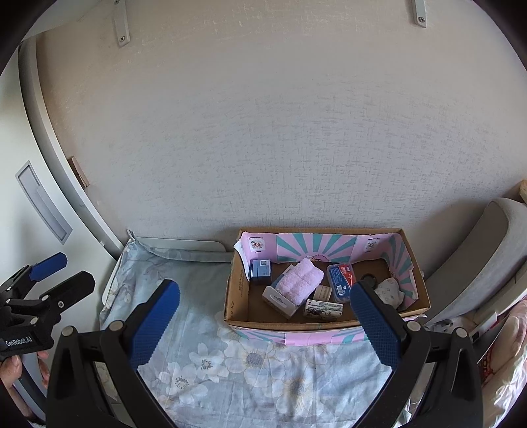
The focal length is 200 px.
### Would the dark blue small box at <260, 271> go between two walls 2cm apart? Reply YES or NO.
NO

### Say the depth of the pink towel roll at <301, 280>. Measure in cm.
About 32.0cm

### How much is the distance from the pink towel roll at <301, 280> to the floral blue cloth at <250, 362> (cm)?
About 17.2cm

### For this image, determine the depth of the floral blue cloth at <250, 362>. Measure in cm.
About 28.8cm

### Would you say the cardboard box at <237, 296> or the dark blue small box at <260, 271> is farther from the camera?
The dark blue small box

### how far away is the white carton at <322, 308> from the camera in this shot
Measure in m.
About 0.290m

